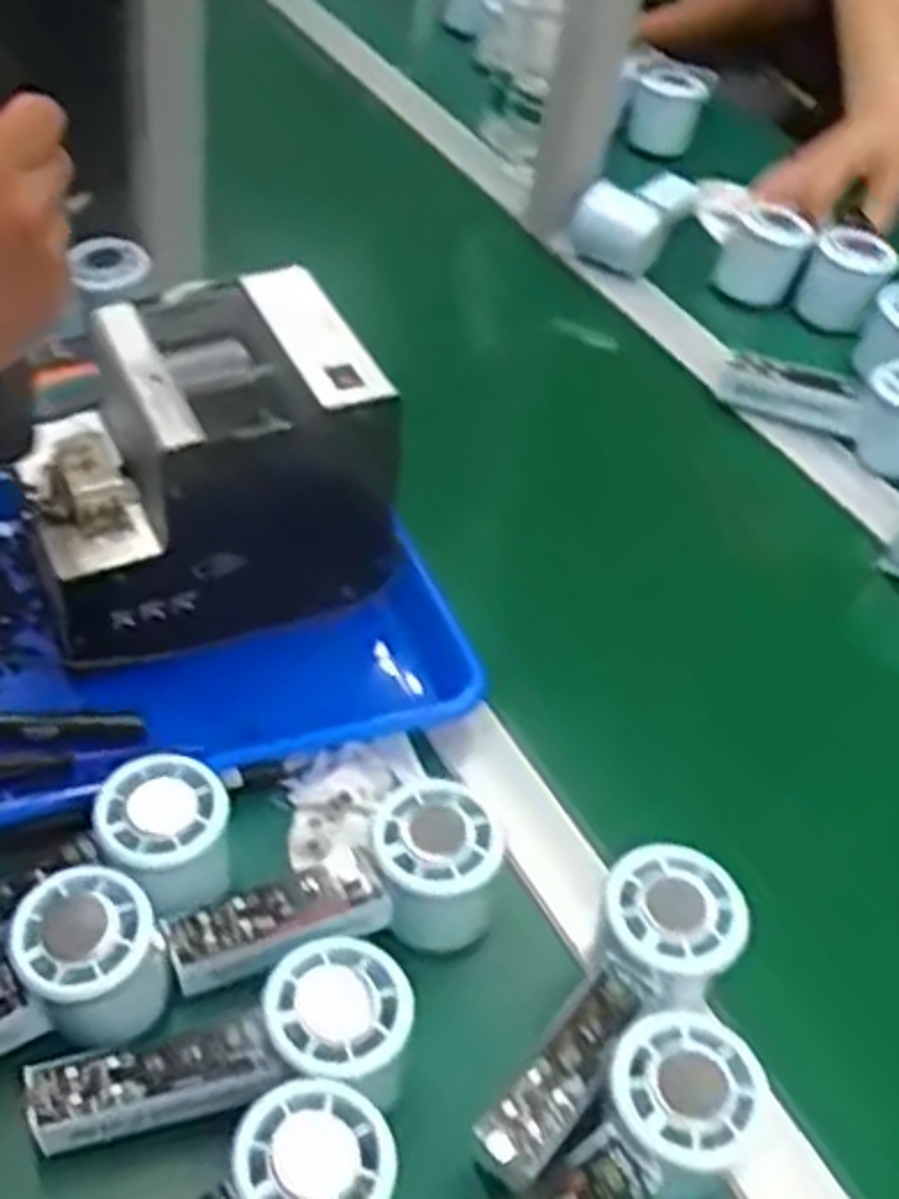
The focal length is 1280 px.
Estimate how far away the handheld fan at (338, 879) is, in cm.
55.5
